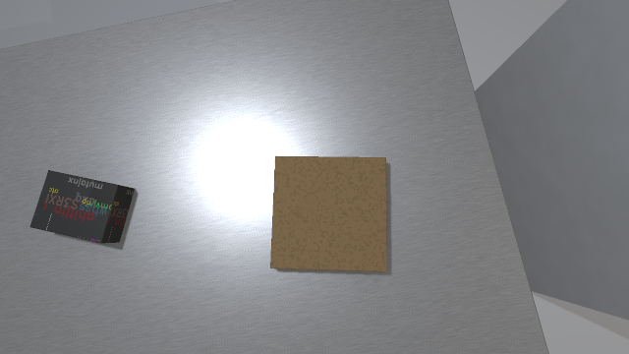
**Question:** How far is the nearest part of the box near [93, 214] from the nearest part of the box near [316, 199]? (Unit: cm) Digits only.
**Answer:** 17.6

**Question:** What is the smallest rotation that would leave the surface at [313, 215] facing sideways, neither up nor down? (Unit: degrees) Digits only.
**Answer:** 90

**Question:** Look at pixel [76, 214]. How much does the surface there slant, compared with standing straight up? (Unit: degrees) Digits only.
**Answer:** 90

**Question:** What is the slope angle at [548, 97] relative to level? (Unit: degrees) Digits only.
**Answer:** 90

